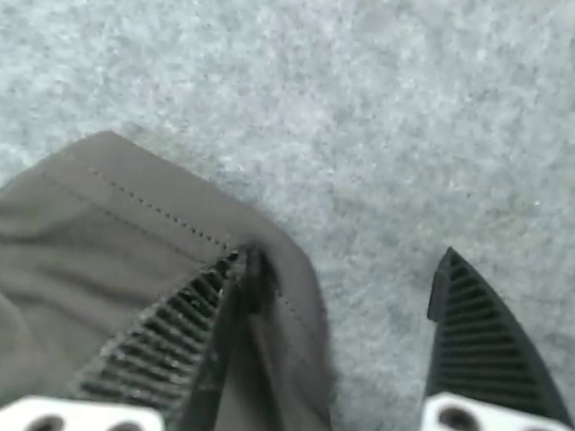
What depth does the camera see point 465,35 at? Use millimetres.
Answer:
Approx. 112 mm
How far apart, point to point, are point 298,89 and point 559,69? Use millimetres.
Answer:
Approx. 61 mm
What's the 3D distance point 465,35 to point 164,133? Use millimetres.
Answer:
Approx. 76 mm
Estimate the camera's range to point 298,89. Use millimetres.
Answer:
Approx. 117 mm
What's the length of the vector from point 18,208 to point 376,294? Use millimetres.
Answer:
Approx. 93 mm
